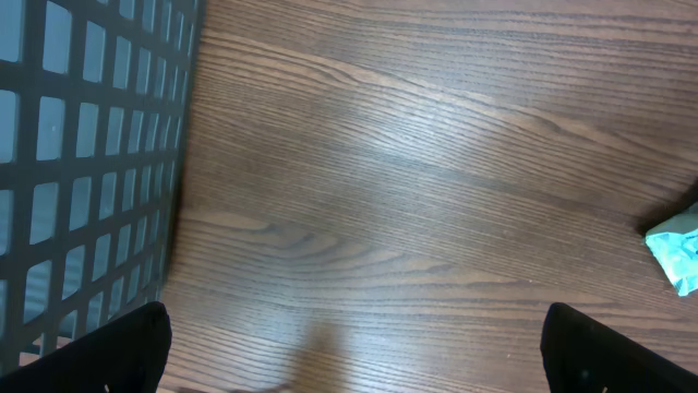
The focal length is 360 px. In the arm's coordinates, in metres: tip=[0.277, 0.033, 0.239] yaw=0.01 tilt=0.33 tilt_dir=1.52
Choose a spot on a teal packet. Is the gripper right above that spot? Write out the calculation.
Teal packet: at (672, 236)
Where the gripper would land: (344, 199)
Error right in the image ~ 0.314 m
Error up in the image ~ -0.031 m
Image right, in the arm's axes = (cos(yaw), sin(yaw)) = (cos(0.01), sin(0.01)) = (1.000, 0.010)
Image up, in the arm's axes = (-sin(yaw), cos(yaw)) = (-0.010, 1.000)
Move = error right * image right + error up * image up = 0.314 * (1.000, 0.010) + (-0.031) * (-0.010, 1.000) = (0.314, -0.028) m
Target = tip + move = (0.277, 0.033) + (0.314, -0.028) = (0.591, 0.005) m
Length of the move = sqrt(0.314**2 + (-0.028)**2) = 0.315 m
Lined up (within 0.02 m)? 0.315 >= 0.02, so no
